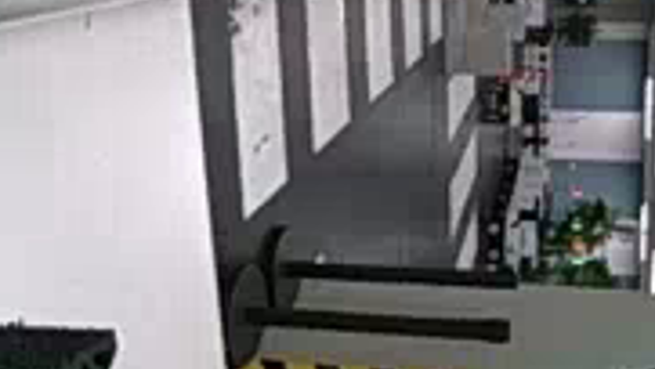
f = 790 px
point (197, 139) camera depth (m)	0.69
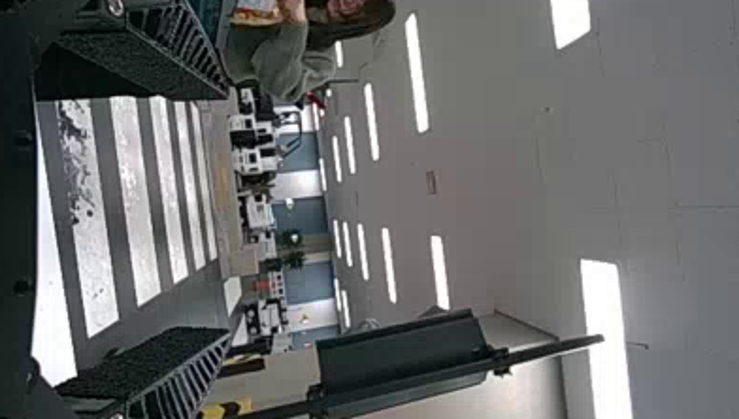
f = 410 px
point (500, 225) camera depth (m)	3.13
